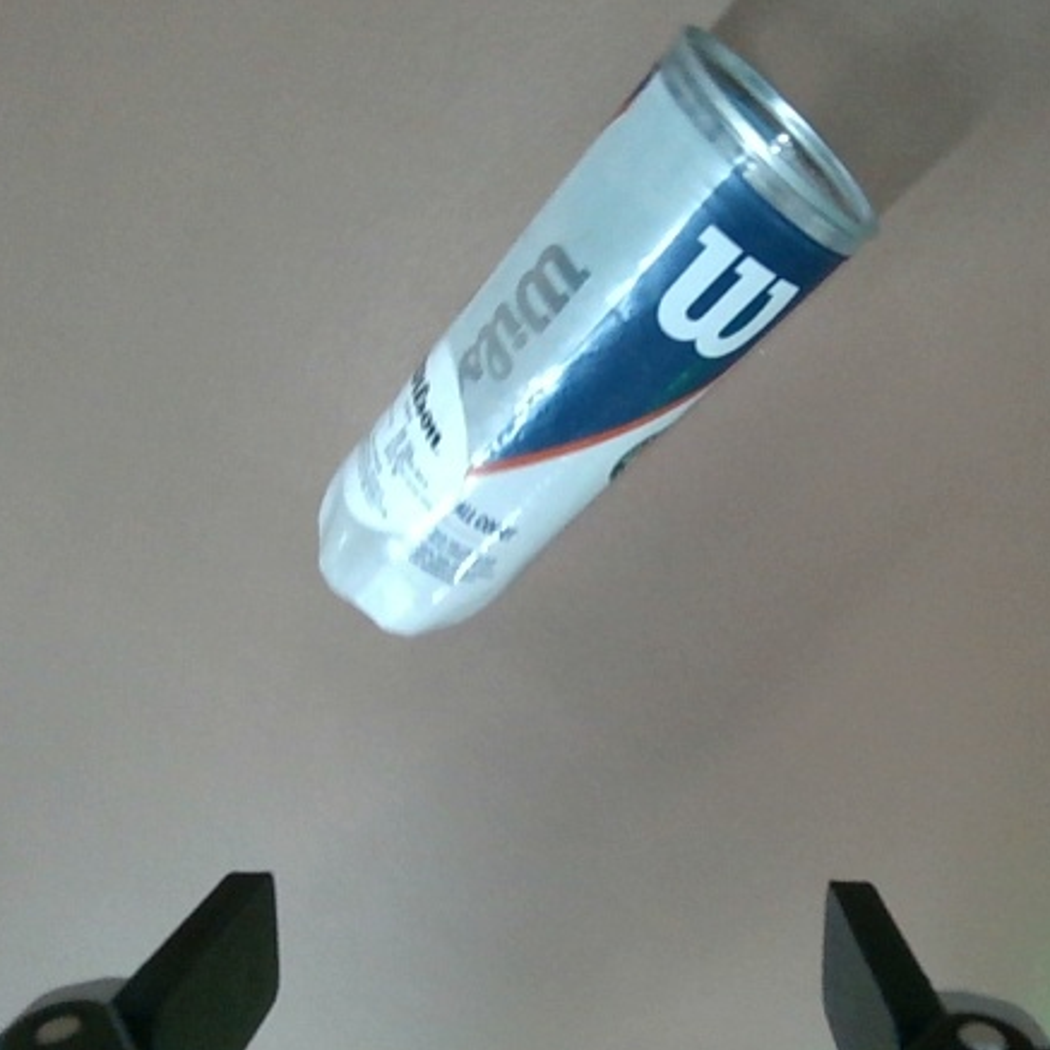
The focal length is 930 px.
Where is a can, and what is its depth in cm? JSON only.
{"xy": [702, 217], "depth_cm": 23.3}
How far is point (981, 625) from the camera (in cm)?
36.4
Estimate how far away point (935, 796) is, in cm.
41.6
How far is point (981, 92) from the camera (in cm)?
26.8
